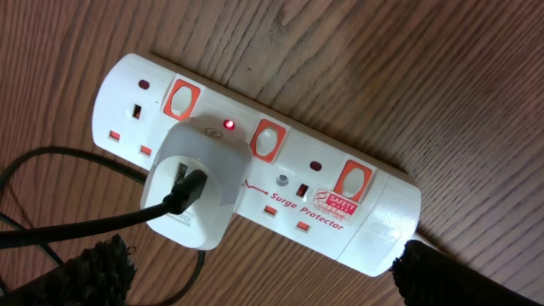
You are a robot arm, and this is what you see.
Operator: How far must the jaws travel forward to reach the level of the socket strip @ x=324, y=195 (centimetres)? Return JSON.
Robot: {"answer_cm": 6.1}
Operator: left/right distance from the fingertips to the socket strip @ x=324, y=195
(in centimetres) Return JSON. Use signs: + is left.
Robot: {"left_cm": -3.1}
